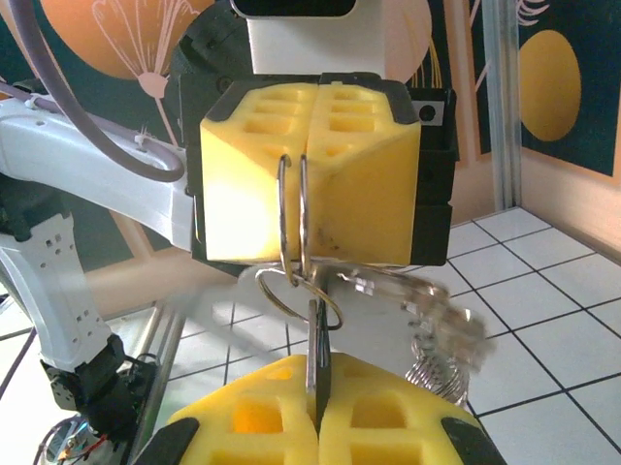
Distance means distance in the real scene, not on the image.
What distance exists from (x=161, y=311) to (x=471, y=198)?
2.282 ft

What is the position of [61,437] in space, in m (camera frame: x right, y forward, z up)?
(-0.355, 0.541, -0.287)

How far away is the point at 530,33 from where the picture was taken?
0.63 meters

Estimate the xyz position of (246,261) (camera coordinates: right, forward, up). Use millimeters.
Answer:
(-13, 80, -5)

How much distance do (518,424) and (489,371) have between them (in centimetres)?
7.3

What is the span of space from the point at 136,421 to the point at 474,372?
45.5 centimetres

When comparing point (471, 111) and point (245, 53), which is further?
point (471, 111)

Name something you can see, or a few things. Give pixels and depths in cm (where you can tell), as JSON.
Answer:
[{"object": "slim dark key", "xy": [320, 354], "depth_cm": 7.6}, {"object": "thin silvery metal keyring", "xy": [302, 208]}]

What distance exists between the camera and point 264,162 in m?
0.07

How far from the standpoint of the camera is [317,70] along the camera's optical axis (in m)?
0.15

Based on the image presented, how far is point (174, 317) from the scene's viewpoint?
0.76 meters

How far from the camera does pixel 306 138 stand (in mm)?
80

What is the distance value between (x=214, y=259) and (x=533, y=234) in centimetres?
72.0

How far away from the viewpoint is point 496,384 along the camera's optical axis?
0.44 meters

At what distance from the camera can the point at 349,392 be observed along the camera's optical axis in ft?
0.23

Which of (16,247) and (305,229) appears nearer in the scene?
(305,229)

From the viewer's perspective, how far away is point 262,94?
0.343 feet

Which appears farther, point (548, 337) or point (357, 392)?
point (548, 337)
